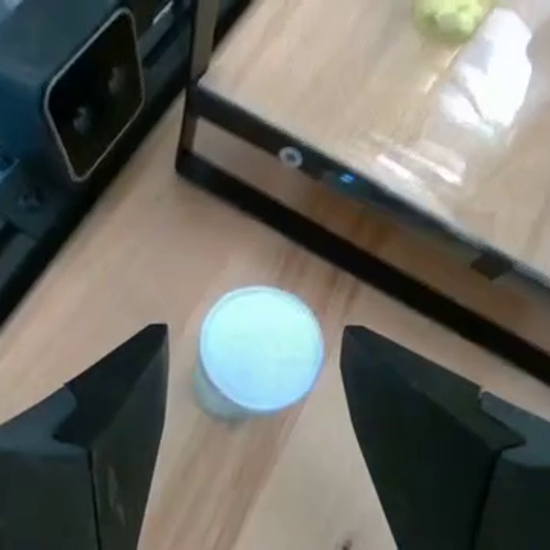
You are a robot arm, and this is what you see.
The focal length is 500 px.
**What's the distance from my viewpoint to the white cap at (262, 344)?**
Along the camera's viewing axis, the white cap at (262, 344) is 10.2 centimetres out.

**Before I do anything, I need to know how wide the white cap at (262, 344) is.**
The white cap at (262, 344) is roughly 2.6 centimetres across.

